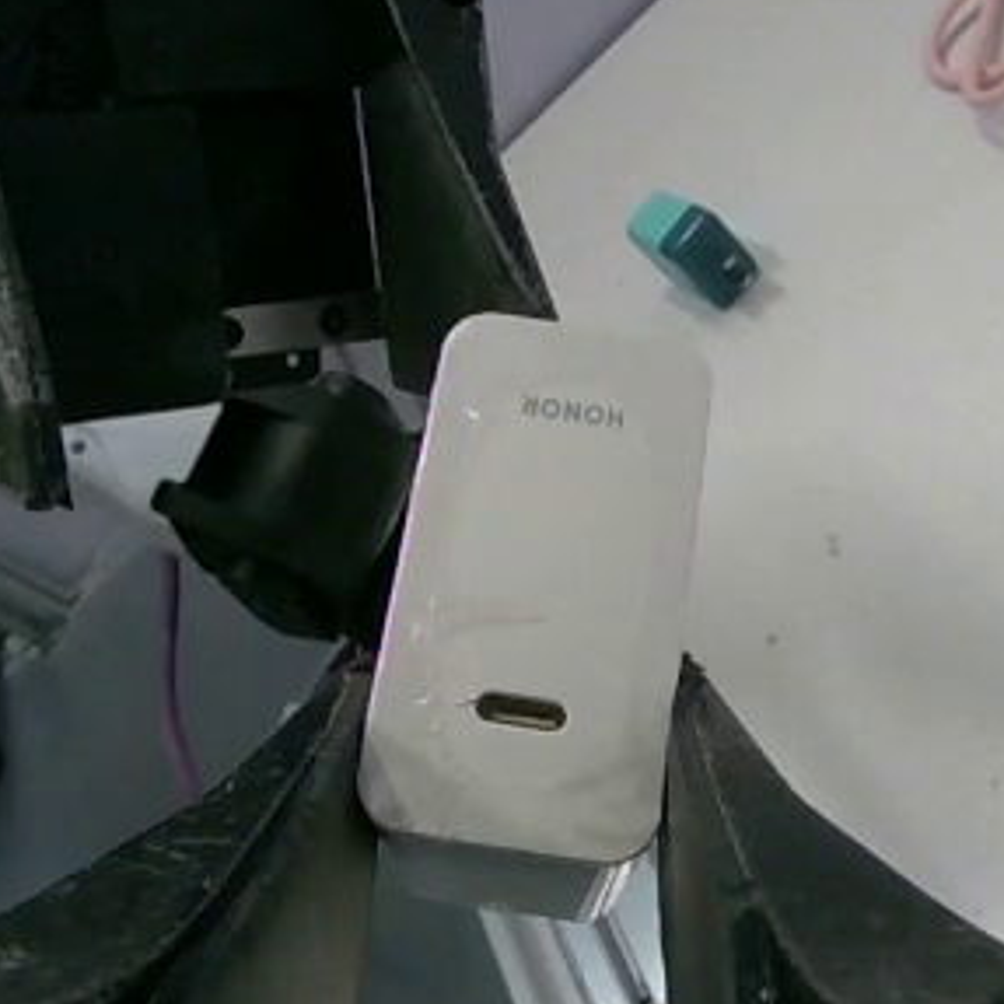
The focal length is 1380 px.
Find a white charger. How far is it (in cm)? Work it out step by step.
Location: (547, 540)
Edge pixels: (492, 907), (575, 325)
Span in the image = √((575 − 492)² + (907 − 325)²) = 588 px
True span ≈ 6.0 cm
Depth = focal length × true span ÷ span in the image = 1380 × 6.0 ÷ 588 = 14.1 cm
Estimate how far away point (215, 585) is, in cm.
75.5
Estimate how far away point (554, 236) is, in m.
0.717
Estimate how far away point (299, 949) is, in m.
0.105
